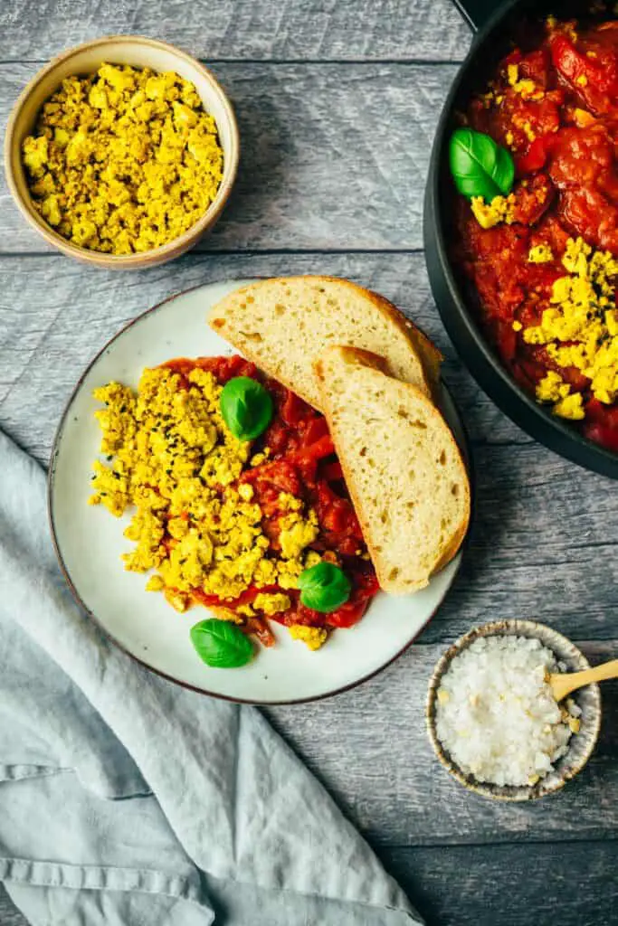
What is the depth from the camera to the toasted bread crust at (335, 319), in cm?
90.7
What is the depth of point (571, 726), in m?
0.917
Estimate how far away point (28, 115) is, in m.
0.899
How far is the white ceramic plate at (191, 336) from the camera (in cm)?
91.4
